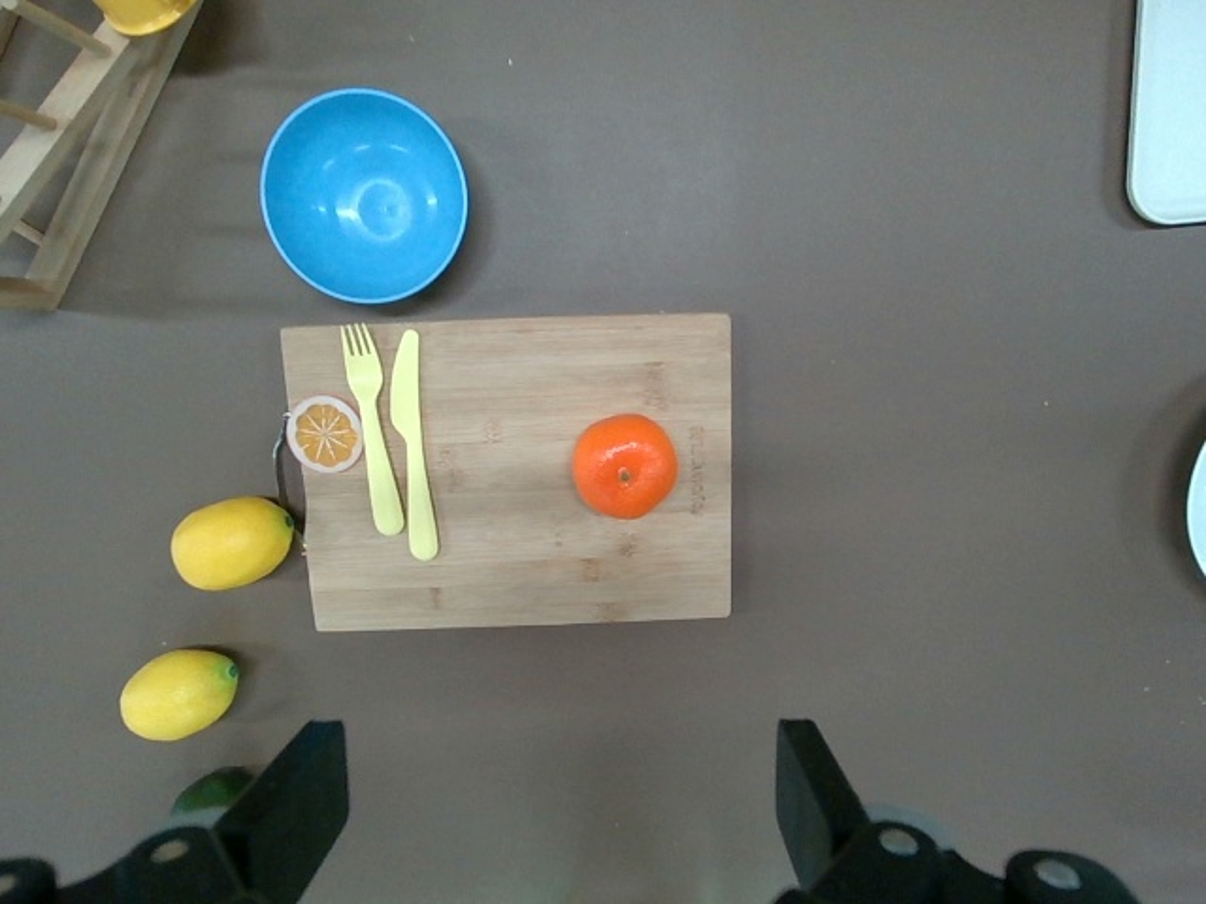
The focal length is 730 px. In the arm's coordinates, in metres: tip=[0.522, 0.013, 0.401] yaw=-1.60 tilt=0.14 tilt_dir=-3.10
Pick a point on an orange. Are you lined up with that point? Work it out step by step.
Orange: pixel (626, 460)
Going straight down, the gripper lands at: (588, 433)
Offset right in the image ≈ 0.025 m
Offset up in the image ≈ -0.014 m
Image right, in the arm's axes = (cos(yaw), sin(yaw)) = (cos(-1.60), sin(-1.60)) = (-0.029, -1.000)
Image up, in the arm's axes = (-sin(yaw), cos(yaw)) = (1.000, -0.029)
Move = offset right · image right + offset up · image up = 0.025 · (-0.029, -1.000) + (-0.014) · (1.000, -0.029) = (-0.015, -0.025) m
Target = tip + move = (0.522, 0.013) + (-0.015, -0.025) = (0.507, -0.012) m
Distance to move = √((-0.015)² + (-0.025)²) = 0.029 m
Lined up (within 0.02 m)? 0.029 ≥ 0.02, so no
